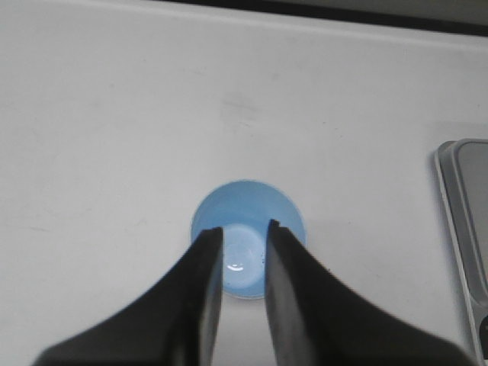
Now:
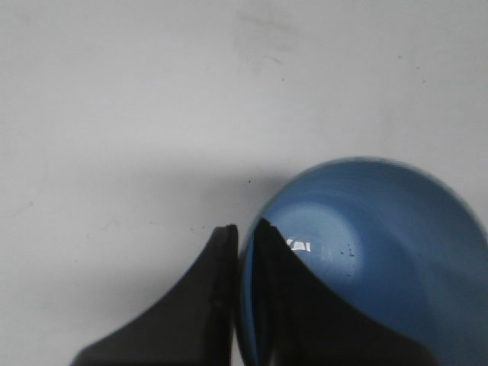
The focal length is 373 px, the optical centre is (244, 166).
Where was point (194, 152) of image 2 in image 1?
[194, 178]
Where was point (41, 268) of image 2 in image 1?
[92, 251]
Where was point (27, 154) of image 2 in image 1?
[89, 179]
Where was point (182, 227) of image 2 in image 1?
[186, 225]
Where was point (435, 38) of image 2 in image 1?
[345, 112]
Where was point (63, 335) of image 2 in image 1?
[102, 298]
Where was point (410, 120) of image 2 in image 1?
[334, 159]
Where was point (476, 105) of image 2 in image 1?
[376, 151]
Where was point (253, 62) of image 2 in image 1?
[232, 126]
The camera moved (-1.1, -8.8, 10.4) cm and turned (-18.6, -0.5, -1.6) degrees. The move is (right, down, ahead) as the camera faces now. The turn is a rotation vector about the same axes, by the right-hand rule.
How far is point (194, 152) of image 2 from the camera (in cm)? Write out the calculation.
In image 1: (194, 178)
Lens distortion: small
With the camera's turn undone = (194, 178) rotated by (18.6, 0.5, 1.6) degrees = (197, 52)
Parallax in y = 52 - 152 = -100 px
Pixels from centre = 52 - 166 = -114 px
Depth = (focal length · move down - pixels from centre · move ahead) / parallax = (373 · (-8.8) - (-114) · 10.4) / (-100) = (-3282.4 - (-1185.6)) / (-100) = -2096.8 / (-100) = 21.0 cm
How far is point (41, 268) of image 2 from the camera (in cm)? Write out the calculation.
In image 1: (92, 251)
Lens distortion: small
With the camera's turn undone = (92, 251) rotated by (18.6, 0.5, 1.6) degrees = (98, 124)
Parallax in y = 124 - 268 = -144 px
Pixels from centre = 124 - 166 = -42 px
Depth = (focal length · move down - pixels from centre · move ahead) / parallax = (373 · (-8.8) - (-42) · 10.4) / (-144) = (-3282.4 - (-436.8)) / (-144) = -2845.6 / (-144) = 19.8 cm
